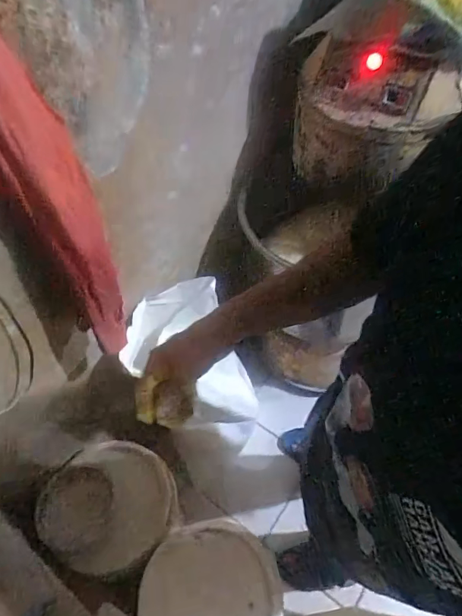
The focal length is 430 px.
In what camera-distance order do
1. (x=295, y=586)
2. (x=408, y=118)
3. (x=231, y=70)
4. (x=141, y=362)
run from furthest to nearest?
1. (x=295, y=586)
2. (x=141, y=362)
3. (x=231, y=70)
4. (x=408, y=118)

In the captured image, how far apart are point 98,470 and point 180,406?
0.667 meters

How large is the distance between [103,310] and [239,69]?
63.8 centimetres

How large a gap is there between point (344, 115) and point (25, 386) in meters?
0.860

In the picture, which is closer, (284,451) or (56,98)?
(56,98)

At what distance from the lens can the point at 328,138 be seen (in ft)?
3.113

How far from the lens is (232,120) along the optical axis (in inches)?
42.19

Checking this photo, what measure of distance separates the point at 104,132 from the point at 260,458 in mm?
1199

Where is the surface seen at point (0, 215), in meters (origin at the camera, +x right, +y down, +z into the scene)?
(-0.337, -0.136, 0.636)

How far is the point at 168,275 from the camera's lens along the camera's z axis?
1.089 metres

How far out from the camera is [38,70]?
62.2 centimetres

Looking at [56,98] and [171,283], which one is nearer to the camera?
[56,98]

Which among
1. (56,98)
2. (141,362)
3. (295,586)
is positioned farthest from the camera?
(295,586)

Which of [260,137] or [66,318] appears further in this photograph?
[260,137]

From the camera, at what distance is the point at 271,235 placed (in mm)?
1244

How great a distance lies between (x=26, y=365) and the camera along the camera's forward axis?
0.844 meters

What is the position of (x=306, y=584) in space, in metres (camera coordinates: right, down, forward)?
(0.225, 0.821, 1.288)

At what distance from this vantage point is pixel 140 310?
106.5cm

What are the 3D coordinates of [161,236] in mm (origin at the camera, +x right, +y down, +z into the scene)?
(-163, -167, 1010)

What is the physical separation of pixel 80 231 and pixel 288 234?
25.22 inches

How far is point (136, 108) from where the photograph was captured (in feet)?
2.625

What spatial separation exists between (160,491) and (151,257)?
0.624 metres

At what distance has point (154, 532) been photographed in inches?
43.94
